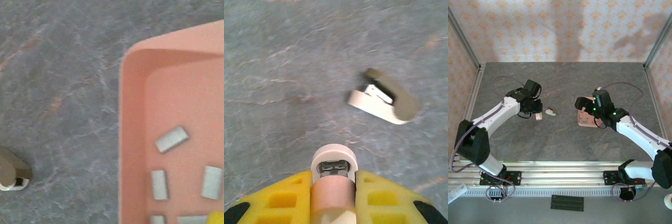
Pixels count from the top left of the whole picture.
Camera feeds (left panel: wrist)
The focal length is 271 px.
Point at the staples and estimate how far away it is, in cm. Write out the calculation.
Location: (212, 182)
Edge pixels: (210, 198), (214, 166)
Span in the image = sqrt((214 - 210)**2 + (198 - 166)**2) = 32 px
Actual span ~ 2.4 cm
Distance from the camera = focal length * actual span / span in the image = 271 * 2.4 / 32 = 20.3 cm
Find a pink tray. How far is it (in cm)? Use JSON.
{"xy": [129, 166], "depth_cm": 21.2}
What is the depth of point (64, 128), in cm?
29.2
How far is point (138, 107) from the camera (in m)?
0.236
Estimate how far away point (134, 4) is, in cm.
27.8
